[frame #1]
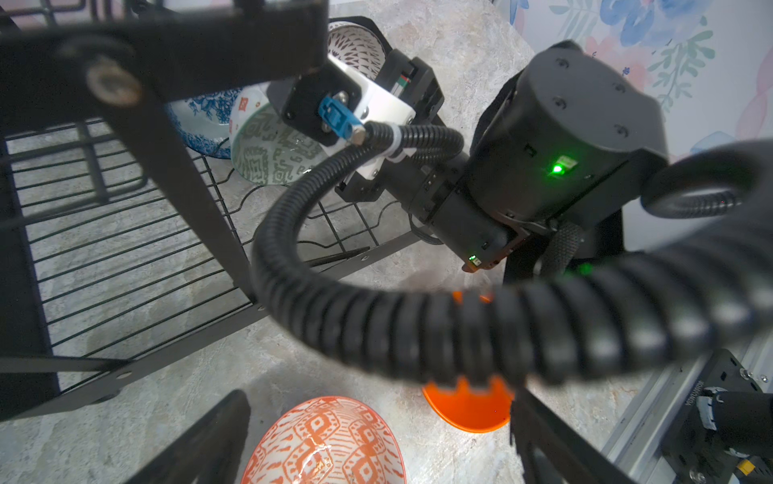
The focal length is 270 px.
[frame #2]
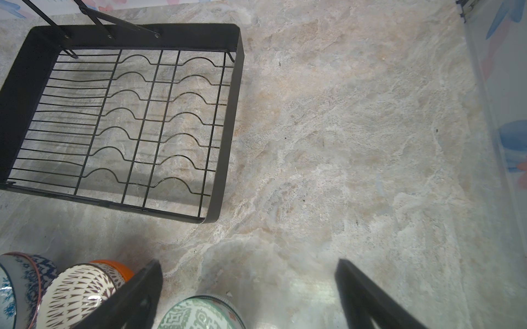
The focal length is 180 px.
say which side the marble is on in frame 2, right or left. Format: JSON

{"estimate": "right"}

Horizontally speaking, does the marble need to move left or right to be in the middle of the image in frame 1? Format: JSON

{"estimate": "right"}

